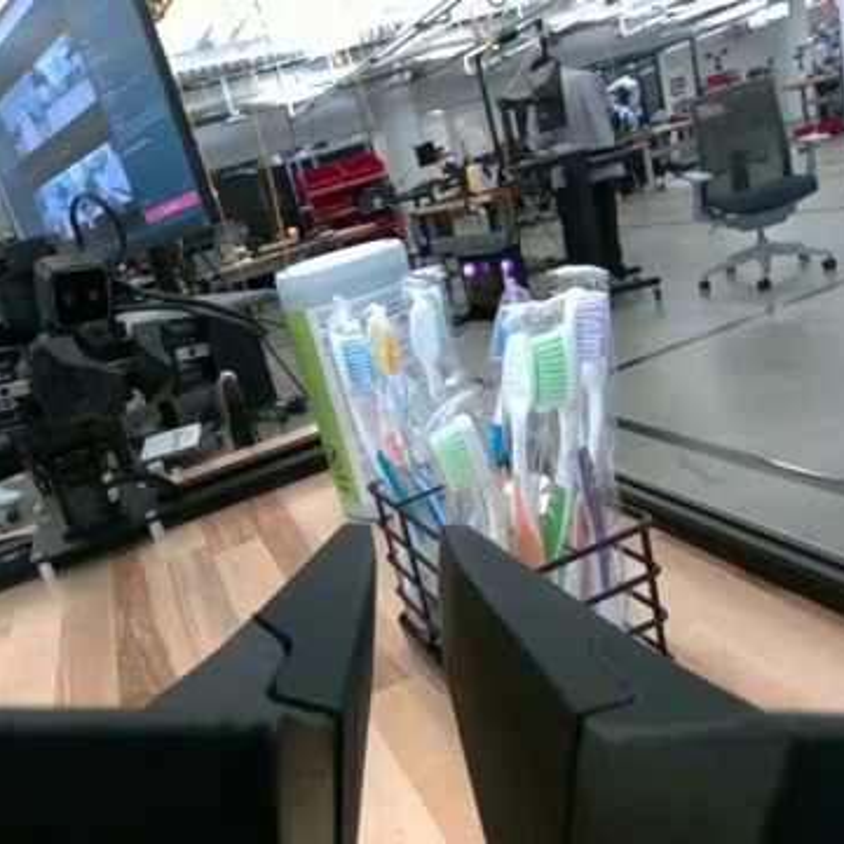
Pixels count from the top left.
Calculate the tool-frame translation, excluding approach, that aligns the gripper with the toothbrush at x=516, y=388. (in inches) 2.5 in to the right, then 1.5 in down
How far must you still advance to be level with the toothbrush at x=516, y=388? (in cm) about 19.8 cm
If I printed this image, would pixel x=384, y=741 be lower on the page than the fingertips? yes
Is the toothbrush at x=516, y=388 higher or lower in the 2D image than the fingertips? higher
